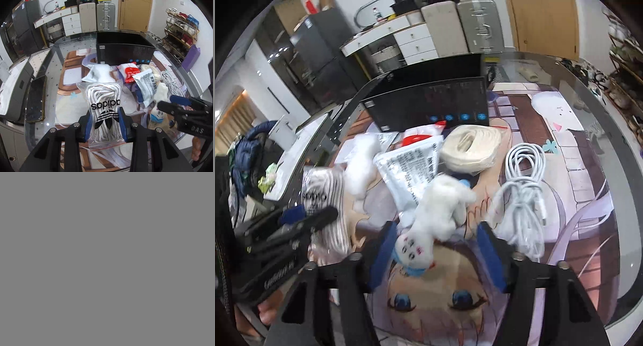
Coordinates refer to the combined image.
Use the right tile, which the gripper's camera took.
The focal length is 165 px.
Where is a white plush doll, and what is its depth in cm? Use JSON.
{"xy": [437, 213], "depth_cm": 12.2}
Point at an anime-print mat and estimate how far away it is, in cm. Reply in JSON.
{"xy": [576, 170], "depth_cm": 13.6}
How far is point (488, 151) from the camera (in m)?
0.155
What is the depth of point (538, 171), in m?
0.140
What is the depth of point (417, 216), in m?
0.130
